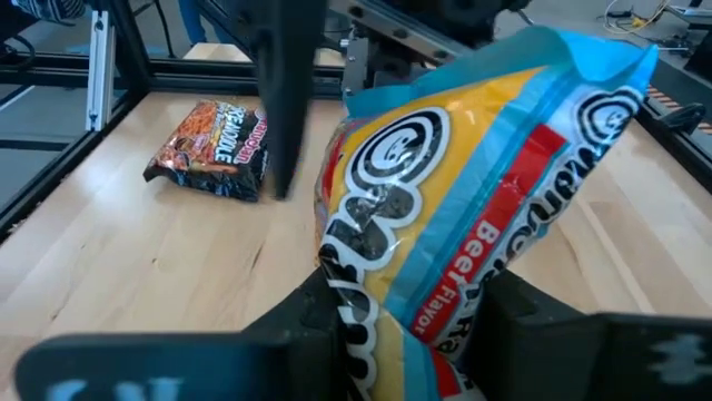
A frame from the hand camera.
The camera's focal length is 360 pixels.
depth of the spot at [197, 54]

61.2 cm

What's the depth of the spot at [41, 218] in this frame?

33.7 cm

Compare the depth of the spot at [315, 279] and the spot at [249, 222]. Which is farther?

the spot at [249, 222]

